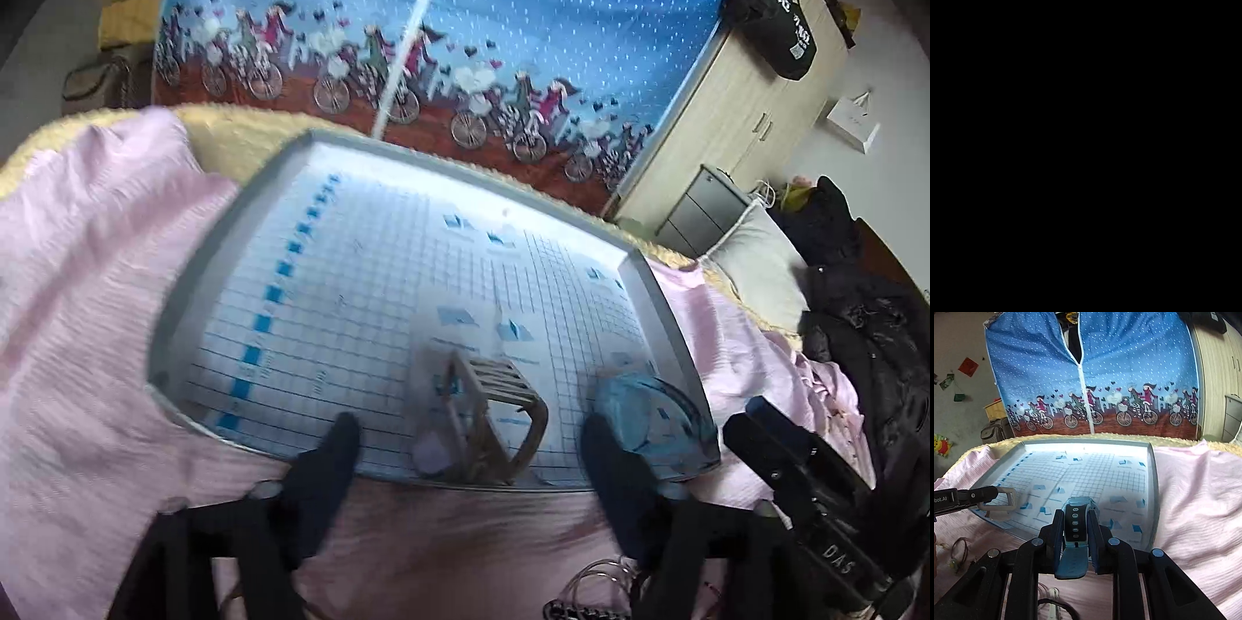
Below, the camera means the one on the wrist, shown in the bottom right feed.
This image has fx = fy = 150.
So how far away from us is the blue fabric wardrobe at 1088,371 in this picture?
76 centimetres.
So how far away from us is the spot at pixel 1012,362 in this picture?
81 centimetres.
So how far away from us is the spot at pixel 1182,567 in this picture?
11 centimetres.
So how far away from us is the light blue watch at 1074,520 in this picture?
11 centimetres.
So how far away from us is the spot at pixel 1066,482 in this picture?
27 centimetres.
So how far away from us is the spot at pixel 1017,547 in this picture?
16 centimetres.
